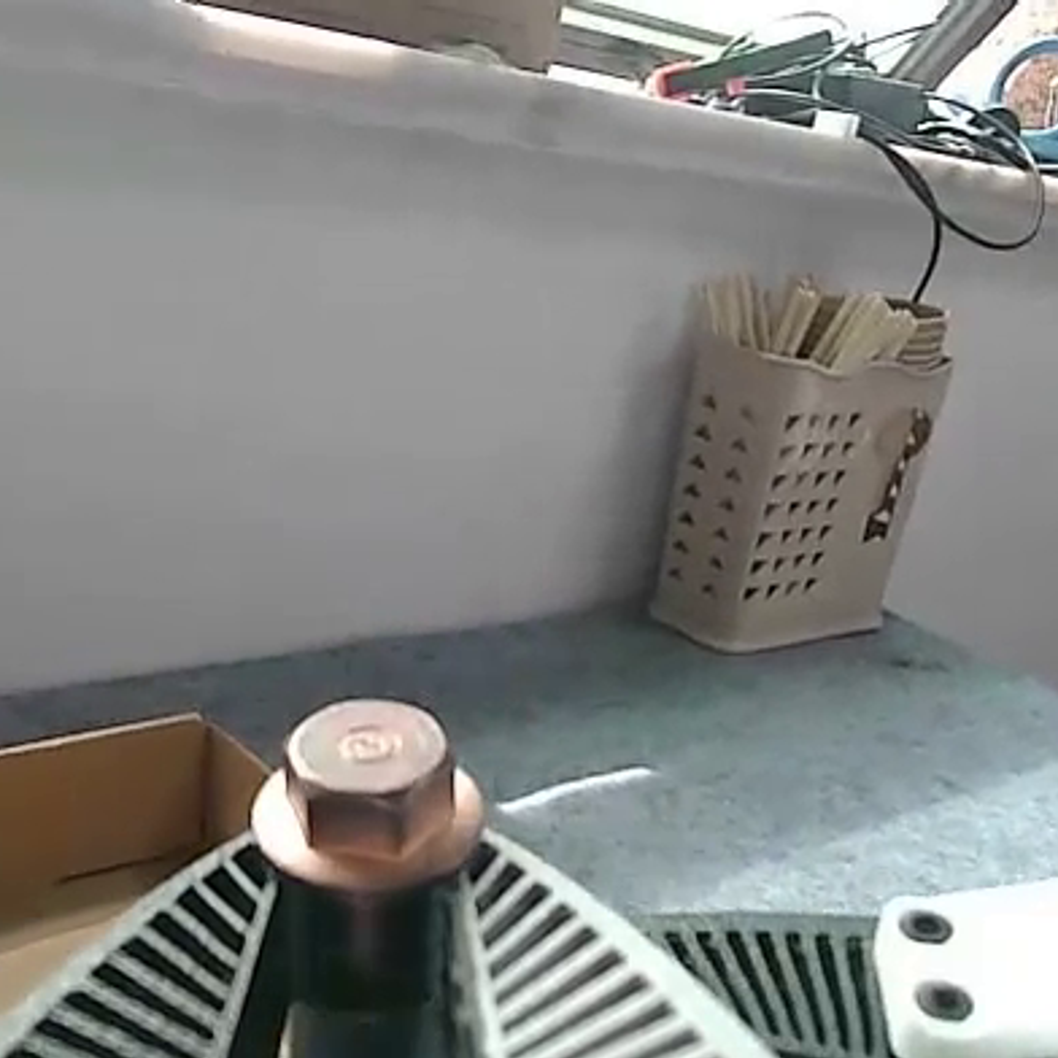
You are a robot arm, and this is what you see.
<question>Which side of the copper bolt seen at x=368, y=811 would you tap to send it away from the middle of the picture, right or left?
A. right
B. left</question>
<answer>A</answer>
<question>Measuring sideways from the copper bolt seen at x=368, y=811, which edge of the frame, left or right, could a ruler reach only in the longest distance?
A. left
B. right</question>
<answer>B</answer>
